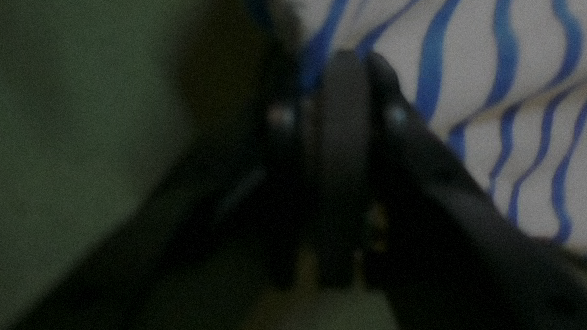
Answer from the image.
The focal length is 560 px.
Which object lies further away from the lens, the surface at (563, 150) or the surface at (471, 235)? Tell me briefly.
The surface at (563, 150) lies farther out.
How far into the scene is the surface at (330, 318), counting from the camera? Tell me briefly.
Approximately 15.3 cm.
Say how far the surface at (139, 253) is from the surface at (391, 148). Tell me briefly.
The distance is about 4.4 cm.
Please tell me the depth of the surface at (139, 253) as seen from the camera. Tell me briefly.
It's 7.1 cm away.
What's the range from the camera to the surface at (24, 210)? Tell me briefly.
The camera is 13.9 cm from the surface at (24, 210).
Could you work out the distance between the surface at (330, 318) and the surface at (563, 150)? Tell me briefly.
Estimated: 8.2 cm.
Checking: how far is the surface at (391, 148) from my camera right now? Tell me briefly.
Around 9.3 cm.
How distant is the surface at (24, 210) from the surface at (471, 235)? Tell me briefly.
Estimated: 11.0 cm.
